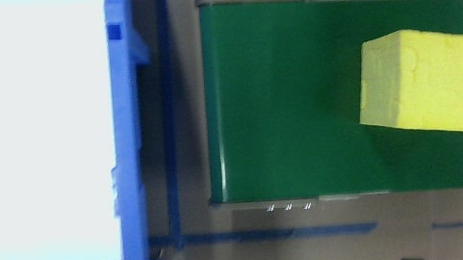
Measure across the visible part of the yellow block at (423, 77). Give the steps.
True size ≈ 6.2 cm
Endpoints: (422, 128), (425, 31)
Apparent size = sqrt((425 - 422)^2 + (128 - 31)^2) = 97 px
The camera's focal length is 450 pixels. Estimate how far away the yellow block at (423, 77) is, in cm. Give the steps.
Depth = focal length * true size / apparent size = 450 * 6.2 / 97 = 28.8 cm
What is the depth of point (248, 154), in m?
0.328
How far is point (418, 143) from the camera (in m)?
0.335
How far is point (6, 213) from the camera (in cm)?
35.8
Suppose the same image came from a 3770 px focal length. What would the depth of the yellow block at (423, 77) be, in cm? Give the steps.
Depth = focal length * true size / apparent size = 3770 * 6.2 / 97 = 241.0 cm
